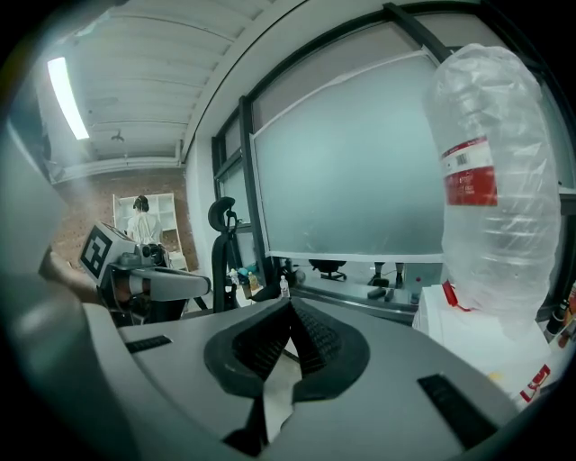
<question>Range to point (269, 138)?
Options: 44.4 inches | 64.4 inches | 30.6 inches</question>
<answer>44.4 inches</answer>
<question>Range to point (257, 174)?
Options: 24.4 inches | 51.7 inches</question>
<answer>51.7 inches</answer>
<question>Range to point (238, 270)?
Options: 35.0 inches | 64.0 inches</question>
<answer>64.0 inches</answer>
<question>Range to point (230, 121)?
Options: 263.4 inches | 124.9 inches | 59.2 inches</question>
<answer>59.2 inches</answer>
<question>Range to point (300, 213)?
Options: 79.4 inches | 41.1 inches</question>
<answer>41.1 inches</answer>
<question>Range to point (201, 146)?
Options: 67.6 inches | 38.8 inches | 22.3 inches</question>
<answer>67.6 inches</answer>
